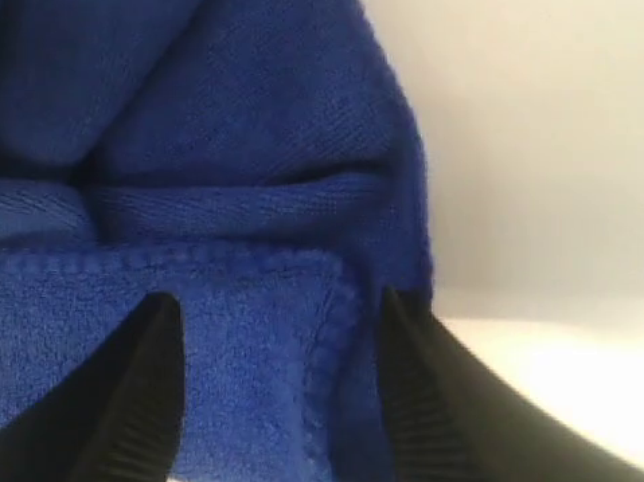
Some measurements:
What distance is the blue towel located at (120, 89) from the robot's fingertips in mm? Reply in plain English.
approx 64 millimetres
